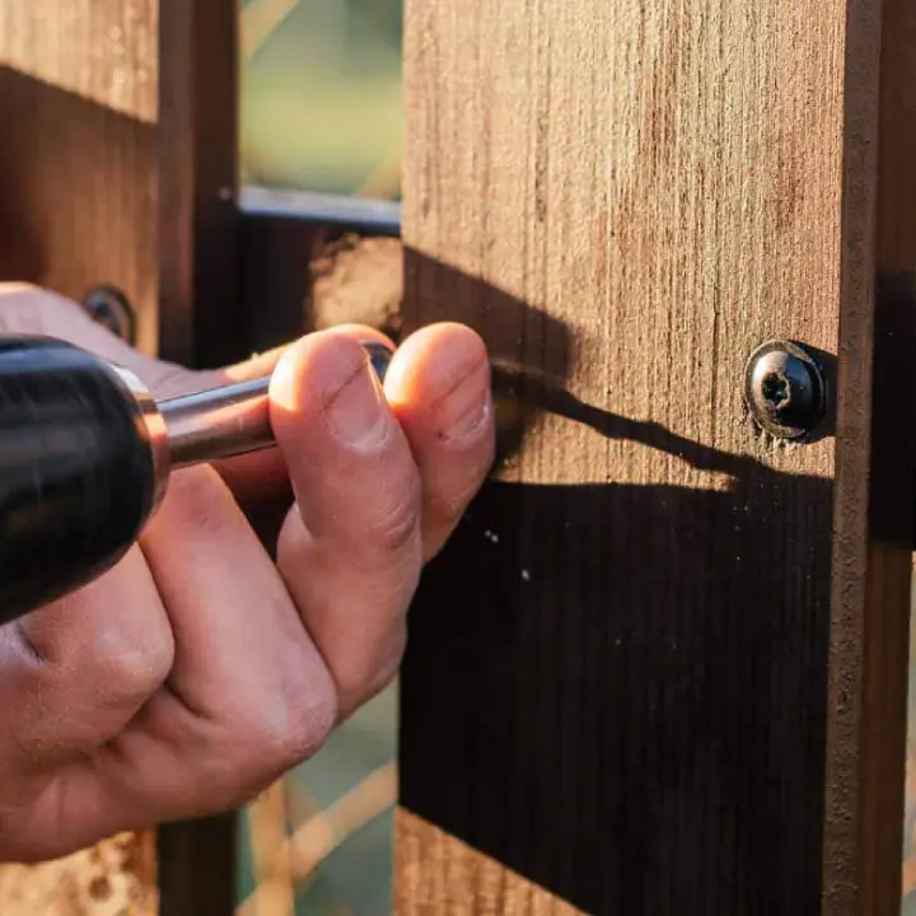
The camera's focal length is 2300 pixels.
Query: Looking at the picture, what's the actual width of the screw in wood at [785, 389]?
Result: 1.4 cm.
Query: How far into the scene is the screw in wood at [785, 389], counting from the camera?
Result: 30.9 cm.
